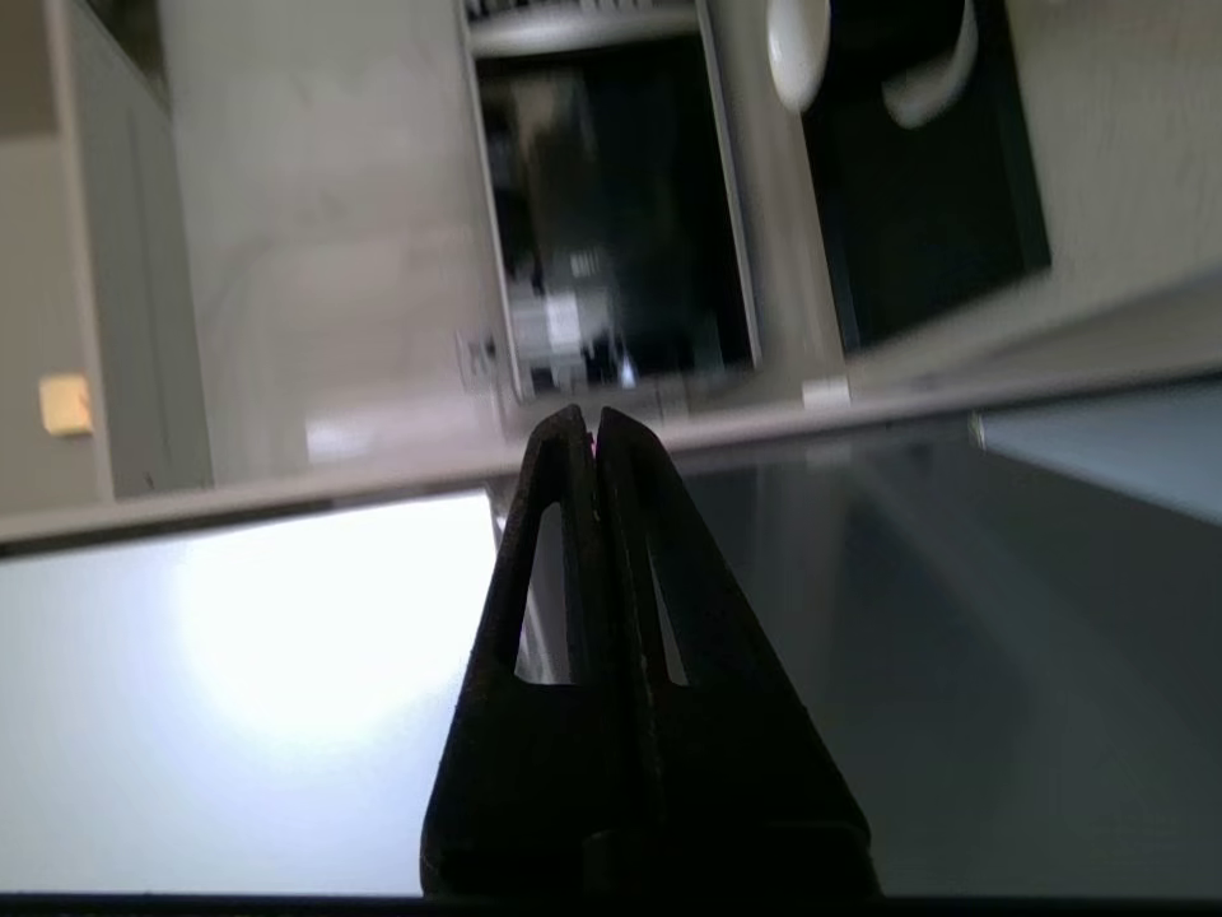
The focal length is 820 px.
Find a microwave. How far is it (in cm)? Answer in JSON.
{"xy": [629, 310], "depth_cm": 88.0}
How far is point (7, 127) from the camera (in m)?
1.269
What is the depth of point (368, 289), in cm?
134.2
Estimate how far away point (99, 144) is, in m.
1.033
